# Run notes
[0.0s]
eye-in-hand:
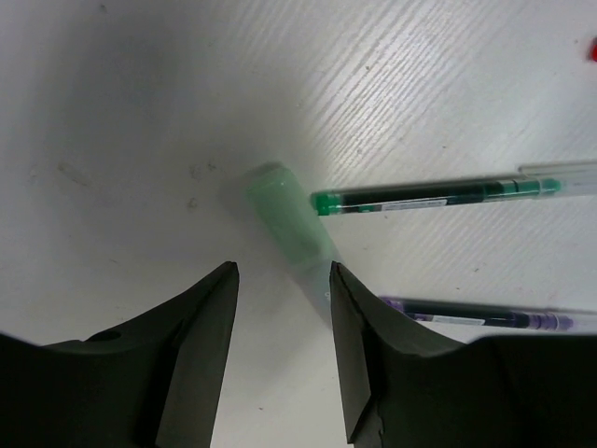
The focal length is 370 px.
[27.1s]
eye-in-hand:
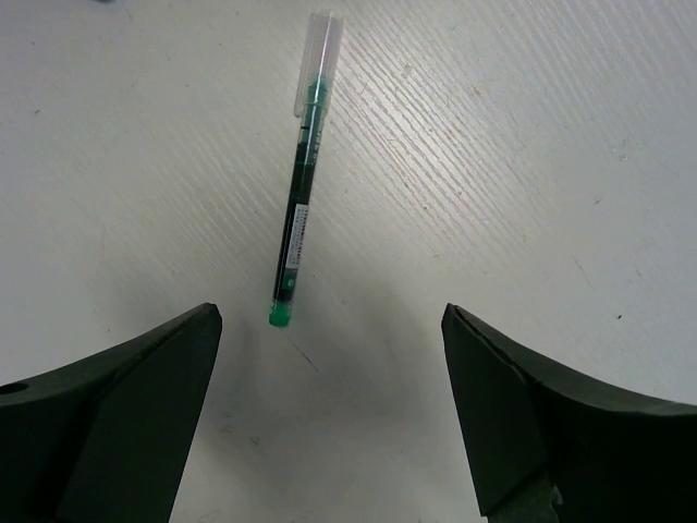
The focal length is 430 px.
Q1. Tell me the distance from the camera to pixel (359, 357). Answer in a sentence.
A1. Pixel (359, 357) appears at a camera distance of 21.1 centimetres.

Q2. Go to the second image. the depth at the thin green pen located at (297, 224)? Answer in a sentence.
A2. The camera sees the thin green pen located at (297, 224) at a depth of 19.6 centimetres.

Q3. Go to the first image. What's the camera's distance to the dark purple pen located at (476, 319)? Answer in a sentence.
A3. Seen from the camera, the dark purple pen located at (476, 319) lies at a depth of 20.0 centimetres.

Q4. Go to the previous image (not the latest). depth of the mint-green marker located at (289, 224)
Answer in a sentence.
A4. The camera is separated from the mint-green marker located at (289, 224) by 17.1 centimetres.

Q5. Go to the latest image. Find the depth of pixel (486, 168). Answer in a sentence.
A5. The scene depth at pixel (486, 168) is 19.7 centimetres.

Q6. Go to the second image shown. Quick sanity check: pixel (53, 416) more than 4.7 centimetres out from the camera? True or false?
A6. true

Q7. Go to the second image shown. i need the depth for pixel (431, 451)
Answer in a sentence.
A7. Pixel (431, 451) has a depth from the camera of 21.8 centimetres.

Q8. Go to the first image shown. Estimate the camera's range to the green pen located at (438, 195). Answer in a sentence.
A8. The depth of the green pen located at (438, 195) is 16.6 centimetres.

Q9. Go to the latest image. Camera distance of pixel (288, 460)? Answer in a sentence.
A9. The distance between the lens and pixel (288, 460) is 22.0 centimetres.

